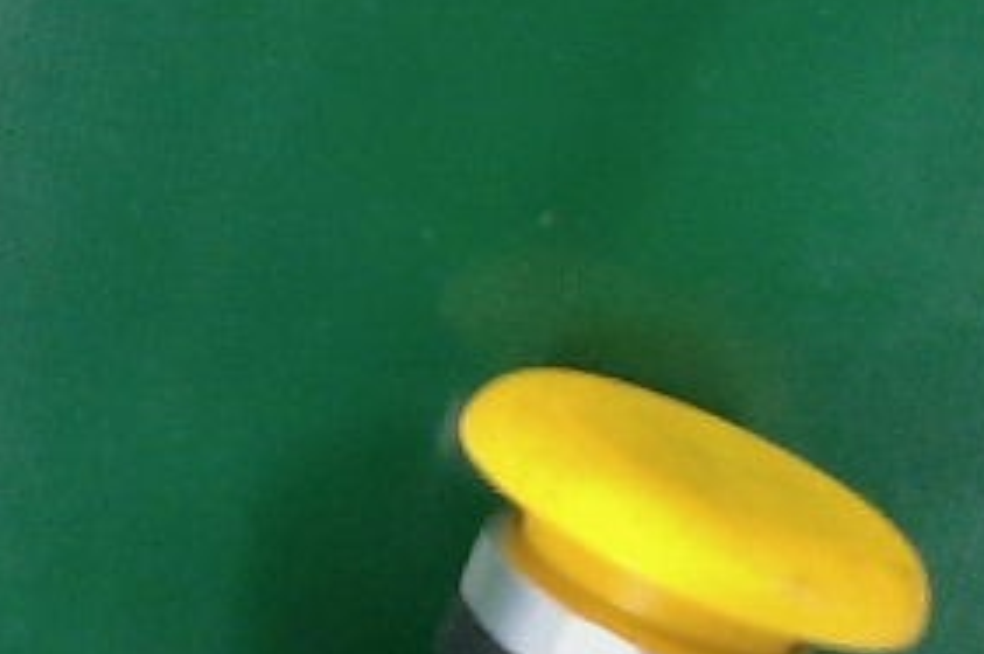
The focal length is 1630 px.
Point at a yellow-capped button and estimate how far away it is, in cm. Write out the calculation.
Position in the image: (667, 522)
Endpoints: (461, 423), (906, 645)
Size in the image = √((906 - 461)² + (645 - 423)²) = 497 px
True size ≈ 4.0 cm
Depth = focal length × true size / size in the image = 1630 × 4.0 / 497 = 13.1 cm
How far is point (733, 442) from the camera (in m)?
0.14
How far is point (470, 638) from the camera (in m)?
0.14
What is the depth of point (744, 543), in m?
0.13
